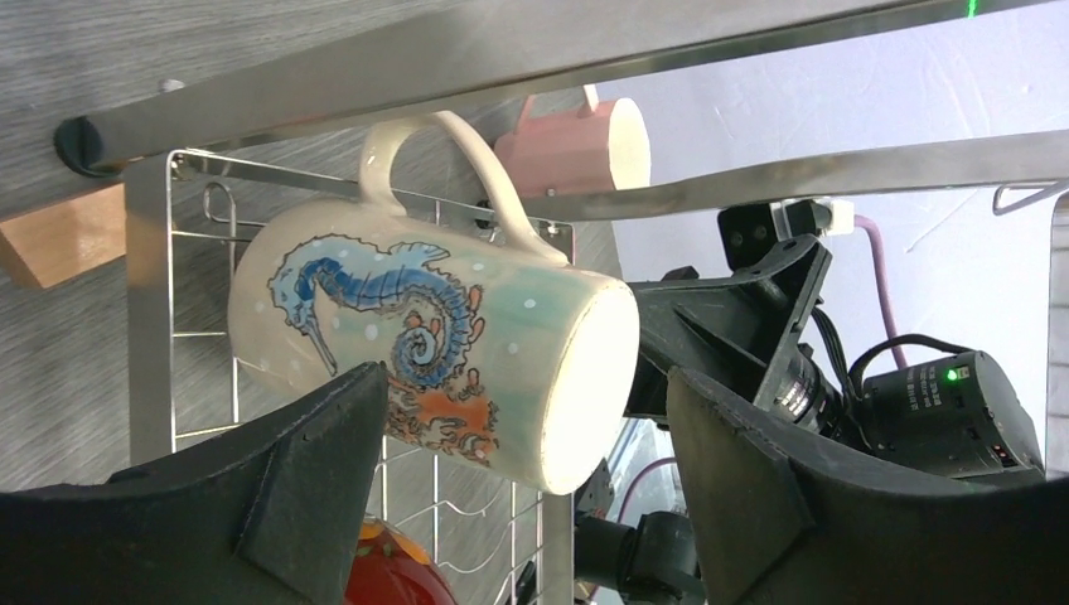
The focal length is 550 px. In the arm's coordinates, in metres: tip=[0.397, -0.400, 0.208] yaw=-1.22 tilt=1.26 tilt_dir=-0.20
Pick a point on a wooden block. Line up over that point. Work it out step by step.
Wooden block: at (64, 238)
Where the gripper would land: (458, 368)
Offset right in the picture ≈ -0.052 m
Offset up in the picture ≈ 0.045 m
Picture right, in the arm's axes = (cos(yaw), sin(yaw)) = (cos(-1.22), sin(-1.22)) = (0.344, -0.939)
Picture up, in the arm's axes = (-sin(yaw), cos(yaw)) = (0.939, 0.344)
Move = offset right × picture right + offset up × picture up = -0.052 × (0.344, -0.939) + 0.045 × (0.939, 0.344) = (0.024, 0.064) m
Target = tip + move = (0.397, -0.400) + (0.024, 0.064) = (0.421, -0.336) m
Length of the move = √(0.024² + 0.064²) = 0.068 m
Lined up already (within 0.02 m)? 0.068 ≥ 0.02, so no
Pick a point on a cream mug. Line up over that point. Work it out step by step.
Cream mug: at (499, 328)
Where the gripper would land: (458, 368)
Offset right in the picture ≈ 0.005 m
Offset up in the picture ≈ 0.012 m
Picture right, in the arm's axes = (cos(yaw), sin(yaw)) = (cos(-1.22), sin(-1.22)) = (0.344, -0.939)
Picture up, in the arm's axes = (-sin(yaw), cos(yaw)) = (0.939, 0.344)
Move = offset right × picture right + offset up × picture up = 0.005 × (0.344, -0.939) + 0.012 × (0.939, 0.344) = (0.013, -0.001) m
Target = tip + move = (0.397, -0.400) + (0.013, -0.001) = (0.410, -0.401) m
Length of the move = √(0.013² + (-0.001)²) = 0.013 m
Lined up already (within 0.02 m)? 0.013 < 0.02, so yes
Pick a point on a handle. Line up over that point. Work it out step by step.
Handle: at (372, 183)
Where the gripper would land: (458, 368)
Offset right in the picture ≈ 0.017 m, ignoring height (the point only appears left of the landing spot because of the viewpoint)
Offset up in the picture ≈ 0.069 m
Picture right, in the arm's axes = (cos(yaw), sin(yaw)) = (cos(-1.22), sin(-1.22)) = (0.344, -0.939)
Picture up, in the arm's axes = (-sin(yaw), cos(yaw)) = (0.939, 0.344)
Move = offset right × picture right + offset up × picture up = 0.017 × (0.344, -0.939) + 0.069 × (0.939, 0.344) = (0.071, 0.008) m
Target = tip + move = (0.397, -0.400) + (0.071, 0.008) = (0.468, -0.392) m
Length of the move = √(0.071² + 0.008²) = 0.071 m
Lined up already (within 0.02 m)? 0.071 ≥ 0.02, so no
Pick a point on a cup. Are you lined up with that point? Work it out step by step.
Cup: at (572, 151)
Where the gripper would land: (458, 368)
Offset right in the picture ≈ 0.211 m
Offset up in the picture ≈ 0.144 m
Picture right, in the arm's axes = (cos(yaw), sin(yaw)) = (cos(-1.22), sin(-1.22)) = (0.344, -0.939)
Picture up, in the arm's axes = (-sin(yaw), cos(yaw)) = (0.939, 0.344)
Move = offset right × picture right + offset up × picture up = 0.211 × (0.344, -0.939) + 0.144 × (0.939, 0.344) = (0.208, -0.149) m
Target = tip + move = (0.397, -0.400) + (0.208, -0.149) = (0.605, -0.549) m
Length of the move = √(0.208² + (-0.149)²) = 0.256 m
Lined up (within 0.02 m)? 0.256 ≥ 0.02, so no
